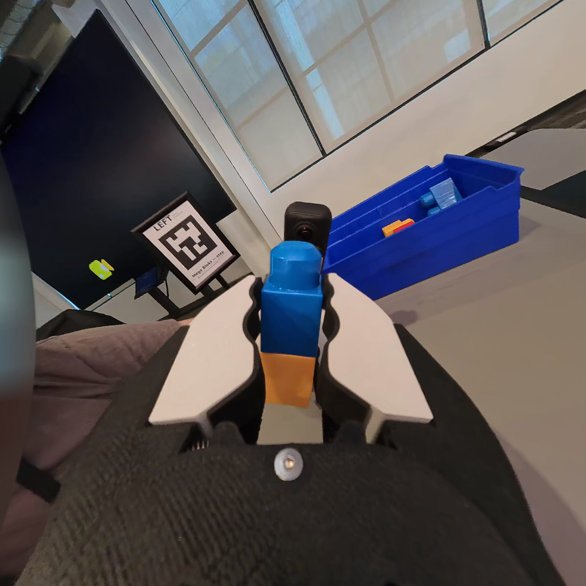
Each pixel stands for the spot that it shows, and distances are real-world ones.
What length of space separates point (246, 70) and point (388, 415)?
10.154ft

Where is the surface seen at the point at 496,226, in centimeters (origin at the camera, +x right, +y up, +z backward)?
(27.2, 8.9, -32.9)

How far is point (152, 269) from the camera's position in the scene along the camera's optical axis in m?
1.726

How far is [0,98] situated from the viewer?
1169 mm

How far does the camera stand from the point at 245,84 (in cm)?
234.3

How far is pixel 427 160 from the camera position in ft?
8.170

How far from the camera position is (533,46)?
2018mm

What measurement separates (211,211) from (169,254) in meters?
0.637

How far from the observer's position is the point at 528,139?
548 mm

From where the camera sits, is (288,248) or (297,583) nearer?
(297,583)

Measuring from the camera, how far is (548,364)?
0.220 meters

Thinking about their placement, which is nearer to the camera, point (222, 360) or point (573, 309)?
point (222, 360)

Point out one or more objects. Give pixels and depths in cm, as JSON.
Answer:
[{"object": "blue block", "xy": [291, 314], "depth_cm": 12.5}, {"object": "grey table", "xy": [475, 333], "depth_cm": 27.9}]

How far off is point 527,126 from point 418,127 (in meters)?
0.984

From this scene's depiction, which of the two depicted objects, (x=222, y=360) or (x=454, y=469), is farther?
(x=222, y=360)

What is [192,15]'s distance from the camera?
2.122 m

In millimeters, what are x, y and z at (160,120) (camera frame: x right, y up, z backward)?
(-661, 863, -1229)

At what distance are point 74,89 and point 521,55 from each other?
3.246m
